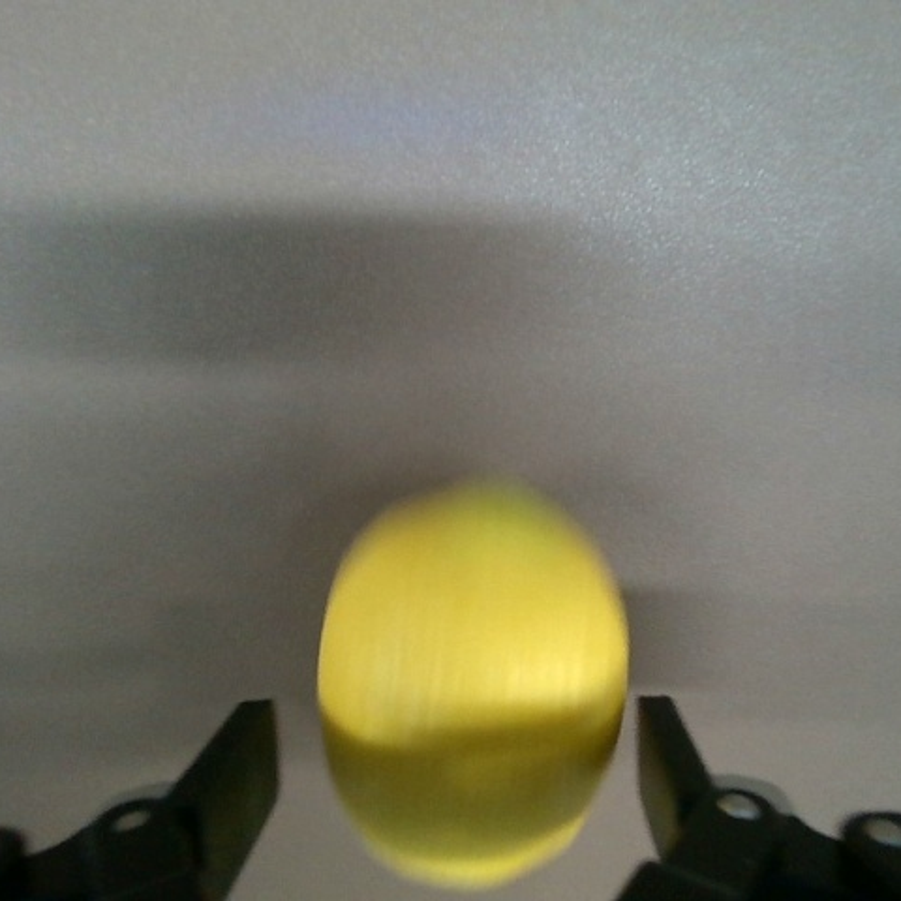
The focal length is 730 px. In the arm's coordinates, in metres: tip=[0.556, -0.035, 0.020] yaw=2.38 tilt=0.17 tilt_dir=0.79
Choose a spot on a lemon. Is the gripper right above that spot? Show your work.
Lemon: pixel (473, 704)
Spot straight below the gripper: (458, 717)
Error right in the image ≈ 0.005 m
Error up in the image ≈ 0.028 m
Image right, in the arm's axes = (cos(yaw), sin(yaw)) = (cos(2.38), sin(2.38)) = (-0.724, 0.690)
Image up, in the arm's axes = (-sin(yaw), cos(yaw)) = (-0.690, -0.724)
Move = error right × image right + error up × image up = 0.005 × (-0.724, 0.690) + 0.028 × (-0.690, -0.724) = (-0.023, -0.017) m
Goal = tip + move = (0.556, -0.035) + (-0.023, -0.017) = (0.533, -0.052) m
Length of the move = √((-0.023)² + (-0.017)²) = 0.029 m
Lined up (within 0.02 m)? 0.029 ≥ 0.02, so no
